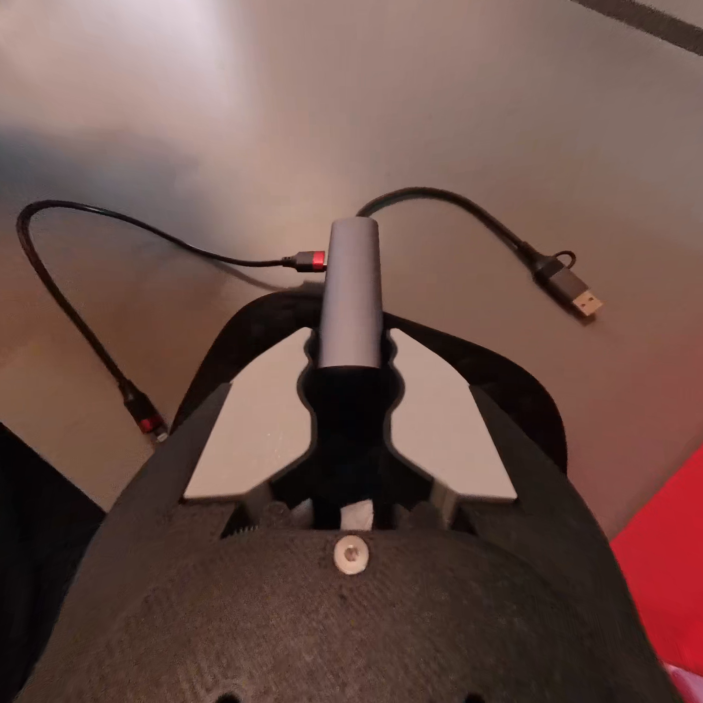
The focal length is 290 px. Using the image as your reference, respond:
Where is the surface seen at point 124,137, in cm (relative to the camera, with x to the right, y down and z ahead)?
(-15.7, -14.8, 20.5)

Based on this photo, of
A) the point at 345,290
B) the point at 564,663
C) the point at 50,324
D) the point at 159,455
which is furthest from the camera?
the point at 50,324

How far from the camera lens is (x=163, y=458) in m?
0.07

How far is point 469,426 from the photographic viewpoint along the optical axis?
80mm

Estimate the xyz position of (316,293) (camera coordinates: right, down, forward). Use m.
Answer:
(-0.019, -0.032, 0.159)

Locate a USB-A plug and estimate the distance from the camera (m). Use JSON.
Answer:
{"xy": [571, 294], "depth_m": 0.181}

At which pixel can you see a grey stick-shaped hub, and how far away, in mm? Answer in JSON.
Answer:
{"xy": [350, 289], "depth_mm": 135}

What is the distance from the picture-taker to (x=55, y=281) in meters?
0.17

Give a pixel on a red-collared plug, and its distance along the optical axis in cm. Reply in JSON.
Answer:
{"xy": [313, 261], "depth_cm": 15.8}

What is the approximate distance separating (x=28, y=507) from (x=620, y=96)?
514 mm

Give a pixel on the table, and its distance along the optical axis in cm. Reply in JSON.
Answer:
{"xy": [418, 114], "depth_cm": 23.0}

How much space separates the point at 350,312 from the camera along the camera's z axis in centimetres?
13.0

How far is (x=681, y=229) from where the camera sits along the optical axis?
8.21 inches

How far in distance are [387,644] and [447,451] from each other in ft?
0.13

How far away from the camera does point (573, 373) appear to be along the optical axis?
17.0cm

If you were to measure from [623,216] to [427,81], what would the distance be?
0.608ft

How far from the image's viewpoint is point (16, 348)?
0.15m

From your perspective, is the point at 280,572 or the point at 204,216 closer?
the point at 280,572

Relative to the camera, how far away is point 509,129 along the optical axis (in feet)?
0.76

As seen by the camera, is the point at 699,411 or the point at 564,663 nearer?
the point at 564,663

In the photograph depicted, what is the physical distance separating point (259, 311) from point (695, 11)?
1.764ft
